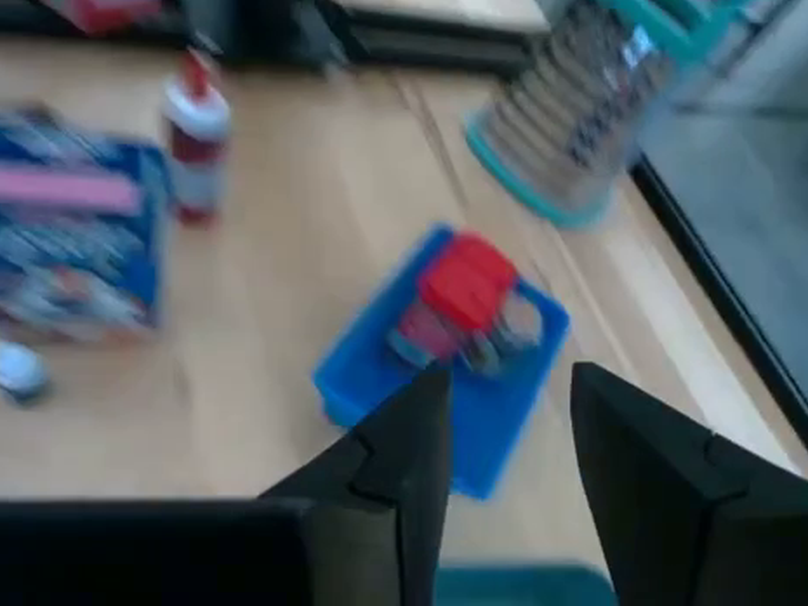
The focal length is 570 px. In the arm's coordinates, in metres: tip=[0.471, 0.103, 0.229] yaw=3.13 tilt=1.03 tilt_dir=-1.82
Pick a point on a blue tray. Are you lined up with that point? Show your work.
Blue tray: pixel (360, 374)
Going straight down, the gripper lands at: (312, 583)
Offset right in the image ≈ 0.011 m
Offset up in the image ≈ 0.124 m
Image right, in the arm's axes = (cos(yaw), sin(yaw)) = (cos(3.13), sin(3.13)) = (-1.000, 0.012)
Image up, in the arm's axes = (-sin(yaw), cos(yaw)) = (-0.012, -1.000)
Move = offset right · image right + offset up · image up = 0.011 · (-1.000, 0.012) + 0.124 · (-0.012, -1.000) = (-0.012, -0.124) m
New position = tip + move = (0.471, 0.103) + (-0.012, -0.124) = (0.459, -0.021) m
Length of the move = √((-0.012)² + (-0.124)²) = 0.125 m
Lined up (within 0.02 m)? 0.125 ≥ 0.02, so no
